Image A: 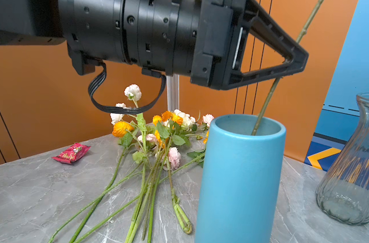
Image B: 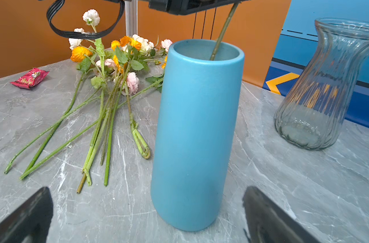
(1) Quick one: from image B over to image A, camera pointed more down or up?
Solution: up
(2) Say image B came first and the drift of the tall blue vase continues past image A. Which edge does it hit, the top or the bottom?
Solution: the bottom
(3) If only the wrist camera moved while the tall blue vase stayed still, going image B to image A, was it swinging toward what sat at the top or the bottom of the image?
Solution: the top
